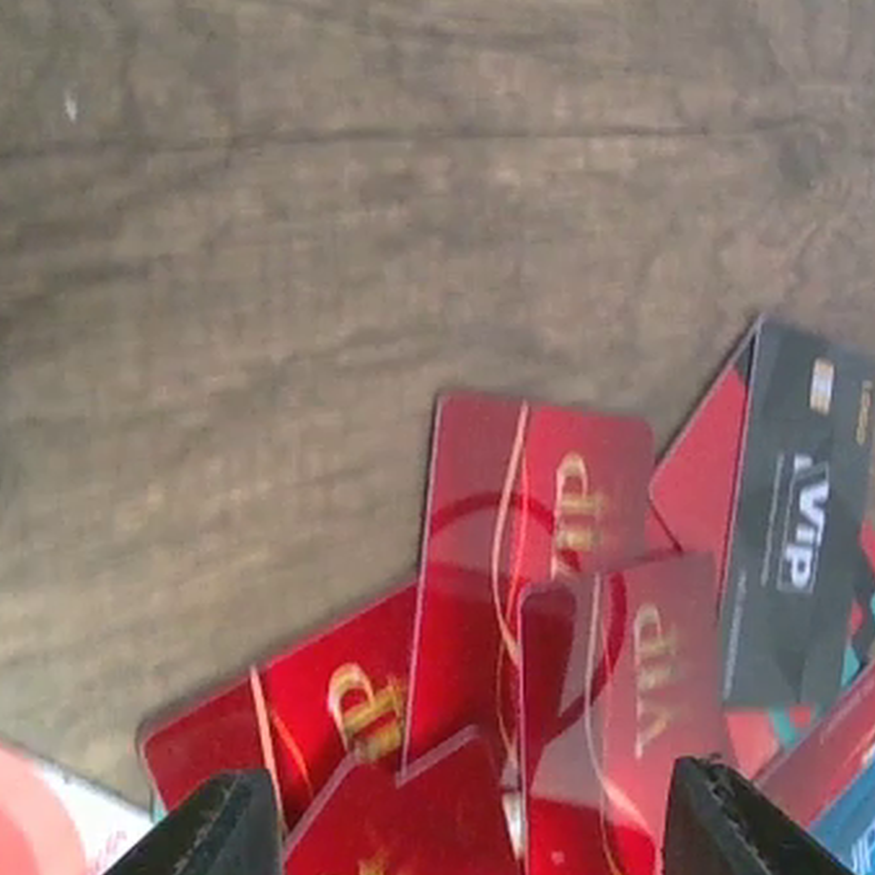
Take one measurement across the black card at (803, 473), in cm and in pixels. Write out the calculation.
True size ≈ 8.6 cm
Opposite edges: (778, 706), (818, 338)
Apparent size = sqrt((818 - 778)^2 + (706 - 338)^2) = 370 px
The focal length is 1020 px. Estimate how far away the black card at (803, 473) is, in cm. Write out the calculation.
Distance = focal length * true size / apparent size = 1020 * 8.6 / 370 = 23.7 cm
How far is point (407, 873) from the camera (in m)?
0.16
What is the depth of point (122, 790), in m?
0.14
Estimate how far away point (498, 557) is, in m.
0.17
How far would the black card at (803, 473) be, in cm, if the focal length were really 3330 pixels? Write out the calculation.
Distance = focal length * true size / apparent size = 3330 * 8.6 / 370 = 77.4 cm
